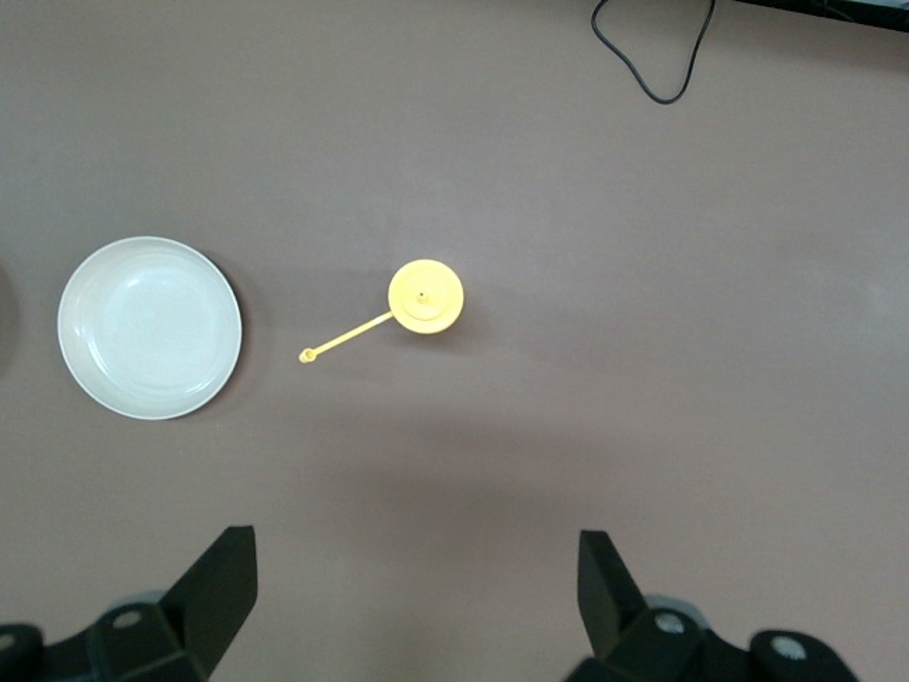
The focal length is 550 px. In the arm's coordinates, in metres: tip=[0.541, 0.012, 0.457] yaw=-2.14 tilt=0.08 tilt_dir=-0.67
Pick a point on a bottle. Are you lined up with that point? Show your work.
Bottle: pixel (425, 297)
Spot straight below the gripper: (441, 381)
Gap right in the picture ~ -0.009 m
Gap up in the picture ~ 0.087 m
Picture right, in the arm's axes = (cos(yaw), sin(yaw)) = (cos(-2.14), sin(-2.14)) = (-0.539, -0.842)
Picture up, in the arm's axes = (-sin(yaw), cos(yaw)) = (0.842, -0.539)
Move = gap right * picture right + gap up * picture up = -0.009 * (-0.539, -0.842) + 0.087 * (0.842, -0.539) = (0.078, -0.039) m
Goal = tip + move = (0.541, 0.012) + (0.078, -0.039) = (0.619, -0.027) m
Distance to move = sqrt(0.078**2 + (-0.039)**2) = 0.087 m
Lined up (within 0.02 m)? 0.087 >= 0.02, so no
